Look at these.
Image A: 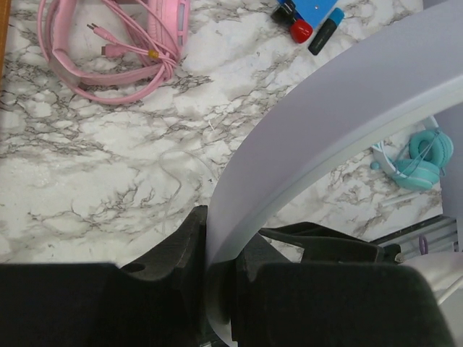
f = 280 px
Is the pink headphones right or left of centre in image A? Left
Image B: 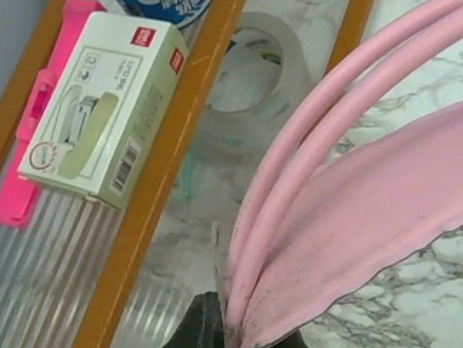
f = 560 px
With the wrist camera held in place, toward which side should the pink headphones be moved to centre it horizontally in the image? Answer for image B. Left
